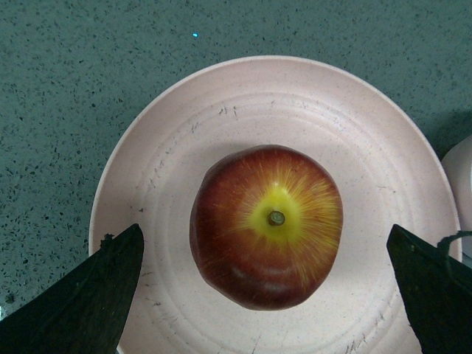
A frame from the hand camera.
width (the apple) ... 0.065 m
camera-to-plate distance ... 0.208 m
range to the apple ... 0.124 m
